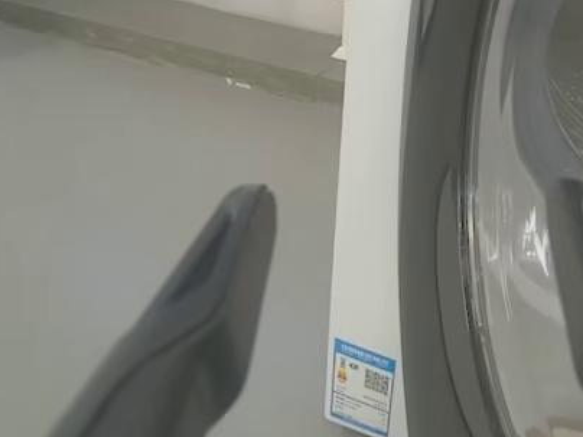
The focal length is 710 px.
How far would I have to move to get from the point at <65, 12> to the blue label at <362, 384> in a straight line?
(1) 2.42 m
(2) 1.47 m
2
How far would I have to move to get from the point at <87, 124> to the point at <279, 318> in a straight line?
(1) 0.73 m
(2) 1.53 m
1
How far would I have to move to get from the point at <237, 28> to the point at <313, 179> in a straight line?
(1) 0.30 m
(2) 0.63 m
2
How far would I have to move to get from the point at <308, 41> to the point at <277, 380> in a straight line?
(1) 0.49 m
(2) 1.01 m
2
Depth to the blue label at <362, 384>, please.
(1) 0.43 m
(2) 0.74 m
2
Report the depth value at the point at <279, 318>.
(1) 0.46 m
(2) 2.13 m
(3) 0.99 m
3
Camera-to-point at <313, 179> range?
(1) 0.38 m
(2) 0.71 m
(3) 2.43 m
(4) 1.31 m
4
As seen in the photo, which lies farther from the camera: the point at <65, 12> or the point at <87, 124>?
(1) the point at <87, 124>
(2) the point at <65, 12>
2
